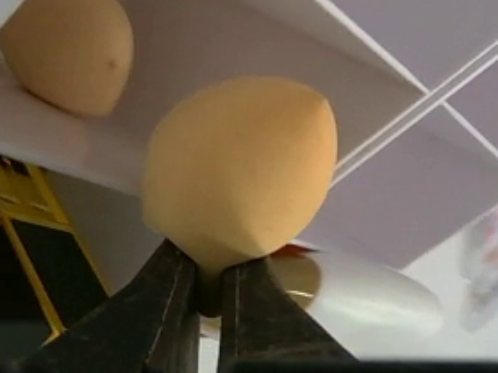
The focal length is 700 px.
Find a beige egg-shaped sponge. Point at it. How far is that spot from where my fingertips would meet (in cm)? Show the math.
Where the fingertips would meet: at (216, 244), depth: about 14.9 cm
Beige egg-shaped sponge: at (241, 157), depth: about 11.6 cm
Ahead = object depth - fingertip depth = 11.6 - 14.9 = -3.3 cm
Right of the fingertips: about 0.5 cm
Down from the fingertips: about -1.8 cm
Distance = sqrt(ahead^2 + right^2 + down^2) = sqrt((-3.3)^2 + 0.5^2 + (-1.8)^2) = 3.8 cm
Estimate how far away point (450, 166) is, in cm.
25.2
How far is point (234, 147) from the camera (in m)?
0.116
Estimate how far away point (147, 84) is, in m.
0.212
